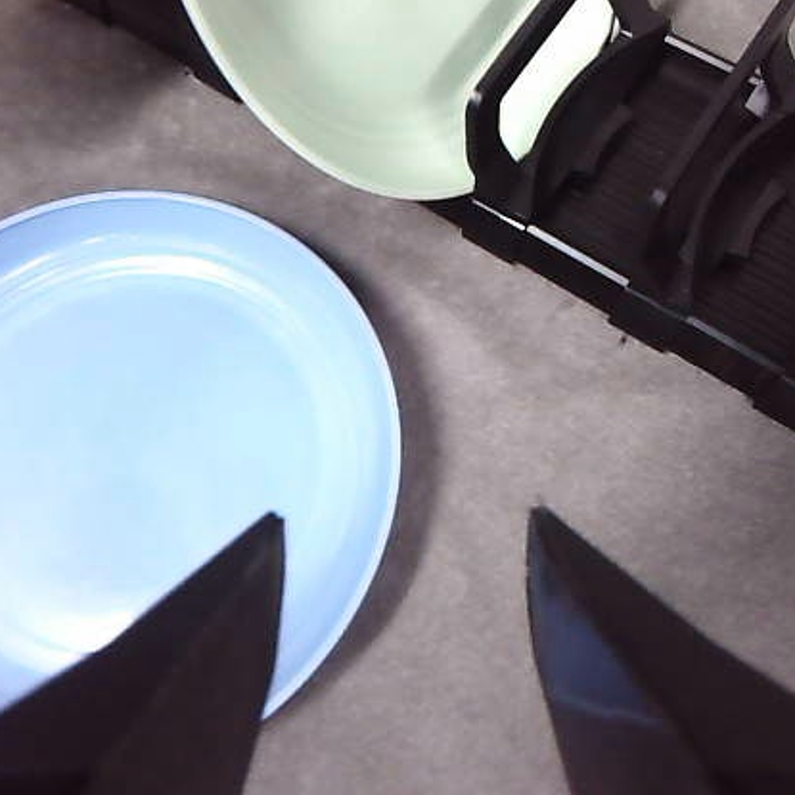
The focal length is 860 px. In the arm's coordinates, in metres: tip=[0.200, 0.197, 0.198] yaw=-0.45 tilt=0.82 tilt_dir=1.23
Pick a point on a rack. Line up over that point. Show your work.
Rack: pixel (732, 202)
Spot straight below the gripper: (460, 656)
Offset right in the image ≈ 0.104 m
Offset up in the image ≈ 0.156 m
Image right, in the arm's axes = (cos(yaw), sin(yaw)) = (cos(-0.45), sin(-0.45)) = (0.900, -0.435)
Image up, in the arm's axes = (-sin(yaw), cos(yaw)) = (0.435, 0.900)
Move = offset right × image right + offset up × image up = 0.104 × (0.900, -0.435) + 0.156 × (0.435, 0.900) = (0.161, 0.095) m
New position = tip + move = (0.200, 0.197) + (0.161, 0.095) = (0.361, 0.292) m
Distance to move = √(0.161² + 0.095²) = 0.187 m
Lined up before the move (within 0.02 m)? 0.187 ≥ 0.02, so no
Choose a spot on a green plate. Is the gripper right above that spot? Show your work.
Green plate: pixel (370, 10)
Spot straight below the gripper: (460, 656)
Offset right in the image ≈ -0.025 m
Offset up in the image ≈ 0.206 m
Image right, in the arm's axes = (cos(yaw), sin(yaw)) = (cos(-0.45), sin(-0.45)) = (0.900, -0.435)
Image up, in the arm's axes = (-sin(yaw), cos(yaw)) = (0.435, 0.900)
Move = offset right × image right + offset up × image up = -0.025 × (0.900, -0.435) + 0.206 × (0.435, 0.900) = (0.067, 0.196) m
New position = tip + move = (0.200, 0.197) + (0.067, 0.196) = (0.267, 0.393) m
Distance to move = √(0.067² + 0.196²) = 0.207 m
Lined up (within 0.02 m)? 0.207 ≥ 0.02, so no
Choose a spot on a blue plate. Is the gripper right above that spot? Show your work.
Blue plate: pixel (90, 439)
Spot straight below the gripper: (460, 656)
Offset right in the image ≈ -0.130 m
Offset up in the image ≈ 0.071 m
Image right, in the arm's axes = (cos(yaw), sin(yaw)) = (cos(-0.45), sin(-0.45)) = (0.900, -0.435)
Image up, in the arm's axes = (-sin(yaw), cos(yaw)) = (0.435, 0.900)
Move = offset right × image right + offset up × image up = -0.130 × (0.900, -0.435) + 0.071 × (0.435, 0.900) = (-0.086, 0.120) m
New position = tip + move = (0.200, 0.197) + (-0.086, 0.120) = (0.114, 0.317) m
Distance to move = √((-0.086)² + 0.120²) = 0.148 m
Lined up (within 0.02 m)? 0.148 ≥ 0.02, so no
